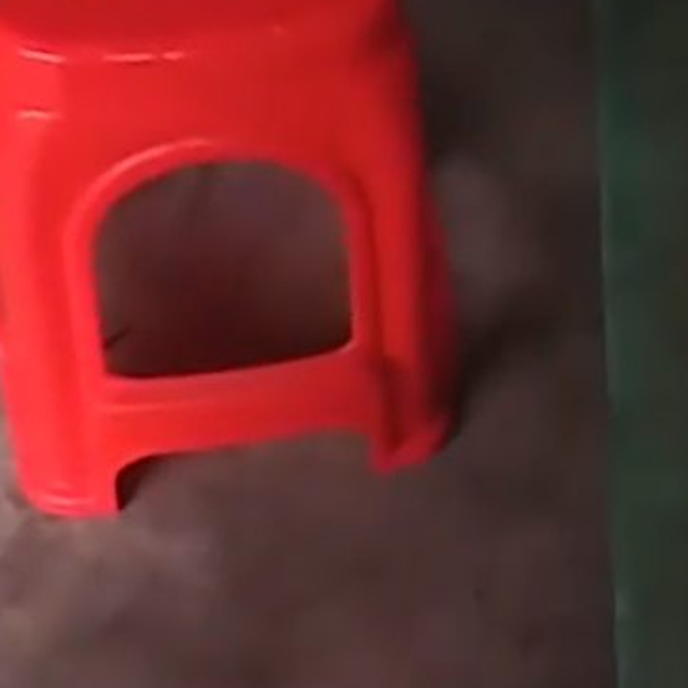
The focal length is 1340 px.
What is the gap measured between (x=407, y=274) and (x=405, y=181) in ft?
0.314

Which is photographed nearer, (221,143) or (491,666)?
(221,143)

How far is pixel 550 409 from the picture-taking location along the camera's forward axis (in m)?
1.145

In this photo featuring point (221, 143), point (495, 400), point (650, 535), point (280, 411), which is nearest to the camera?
point (650, 535)

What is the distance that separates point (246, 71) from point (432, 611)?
48.2 cm

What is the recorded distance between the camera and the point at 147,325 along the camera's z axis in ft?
4.464

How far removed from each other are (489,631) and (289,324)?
0.405m

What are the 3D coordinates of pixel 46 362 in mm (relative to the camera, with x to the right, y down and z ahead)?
(-235, 14, 1074)

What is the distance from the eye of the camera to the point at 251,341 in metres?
1.369

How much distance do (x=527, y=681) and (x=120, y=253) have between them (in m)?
0.567

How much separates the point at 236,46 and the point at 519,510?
47.9 centimetres

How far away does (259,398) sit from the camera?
40.99 inches

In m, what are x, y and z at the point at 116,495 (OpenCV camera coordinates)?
(-0.189, 0.125, 1.136)

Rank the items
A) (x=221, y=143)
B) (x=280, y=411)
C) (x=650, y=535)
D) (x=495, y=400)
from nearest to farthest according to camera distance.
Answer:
1. (x=650, y=535)
2. (x=221, y=143)
3. (x=280, y=411)
4. (x=495, y=400)

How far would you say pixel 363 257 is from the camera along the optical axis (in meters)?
0.993

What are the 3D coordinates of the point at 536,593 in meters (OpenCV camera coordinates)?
(0.155, 0.200, 1.079)

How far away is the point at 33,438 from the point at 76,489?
0.186 feet

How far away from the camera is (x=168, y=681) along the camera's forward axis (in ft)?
3.532

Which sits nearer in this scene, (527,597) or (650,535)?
(650,535)

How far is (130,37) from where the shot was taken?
2.781 ft

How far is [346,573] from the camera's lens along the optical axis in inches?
44.22

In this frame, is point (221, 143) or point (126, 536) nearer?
point (221, 143)

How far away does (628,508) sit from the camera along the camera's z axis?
525mm
